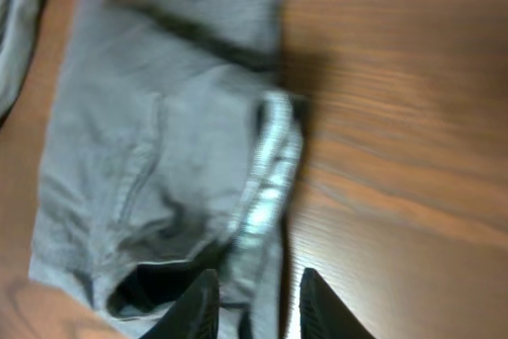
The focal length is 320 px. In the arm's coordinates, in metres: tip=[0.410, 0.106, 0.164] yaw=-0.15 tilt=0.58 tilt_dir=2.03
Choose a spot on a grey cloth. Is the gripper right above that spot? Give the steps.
Grey cloth: pixel (174, 143)
Going straight down, the gripper lands at: (337, 227)
Error right in the image ≈ -0.120 m
Error up in the image ≈ 0.066 m
Image right, in the arm's axes = (cos(yaw), sin(yaw)) = (cos(-0.15), sin(-0.15)) = (0.989, -0.149)
Image up, in the arm's axes = (-sin(yaw), cos(yaw)) = (0.149, 0.989)
Move = error right · image right + error up · image up = -0.120 · (0.989, -0.149) + 0.066 · (0.149, 0.989) = (-0.109, 0.083) m
Goal = tip + move = (0.410, 0.106) + (-0.109, 0.083) = (0.301, 0.189) m
Length of the move = √((-0.109)² + 0.083²) = 0.137 m
Lined up (within 0.02 m)? 0.137 ≥ 0.02, so no
